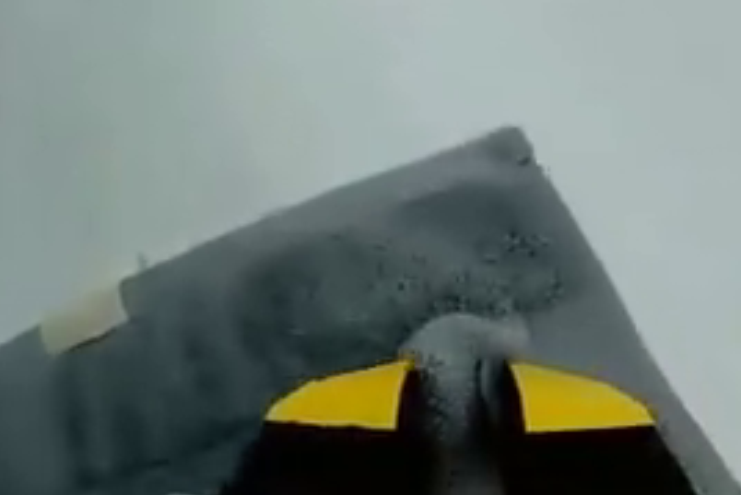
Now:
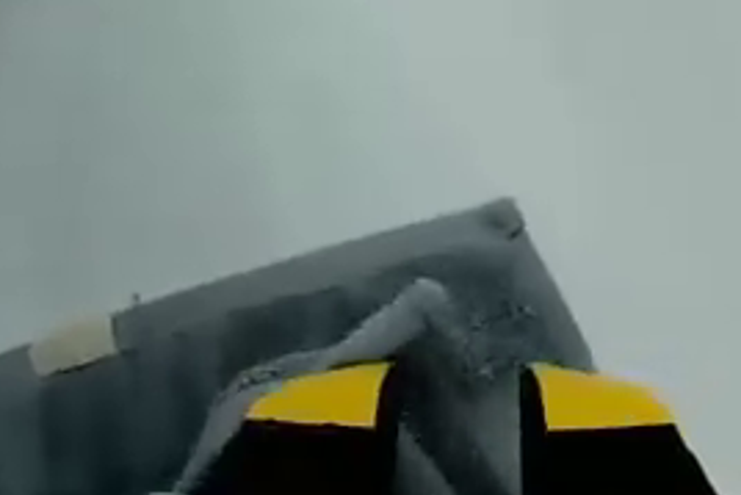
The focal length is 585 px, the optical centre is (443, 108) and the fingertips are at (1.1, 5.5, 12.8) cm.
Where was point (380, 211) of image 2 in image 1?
[383, 151]
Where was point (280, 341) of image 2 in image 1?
[294, 289]
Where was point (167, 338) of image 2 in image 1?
[178, 299]
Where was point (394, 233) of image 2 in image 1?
[400, 170]
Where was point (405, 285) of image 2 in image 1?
[416, 221]
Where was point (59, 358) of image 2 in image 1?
[70, 334]
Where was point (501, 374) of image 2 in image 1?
[519, 309]
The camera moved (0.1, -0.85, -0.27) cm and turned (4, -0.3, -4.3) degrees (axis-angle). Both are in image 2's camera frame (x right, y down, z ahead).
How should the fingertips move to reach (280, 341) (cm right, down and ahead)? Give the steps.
Match in image 1: (294, 289)
Lens distortion: too large to triangulate
Depth by eye ≈ 16.5 cm
Right of the camera ≈ -5.0 cm
Down from the camera ≈ 7.2 cm
From the fingertips = (right, down, depth) − fingertips = (-5.0, 7.2, 16.5) − (1.1, 5.5, 12.8) = (-6.1, 1.7, 3.7) cm
Is that point where the fingertips would close? no
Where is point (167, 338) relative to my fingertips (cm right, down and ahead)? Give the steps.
Match in image 1: (178, 299)
Lens distortion: too large to triangulate
Depth by eye ≈ 16.6 cm
Right of the camera ≈ -9.1 cm
Down from the camera ≈ 7.6 cm
From the fingertips = (right, down, depth) − fingertips = (-9.1, 7.6, 16.6) − (1.1, 5.5, 12.8) = (-10.2, 2.1, 3.8) cm
Is that point where the fingertips would close? no
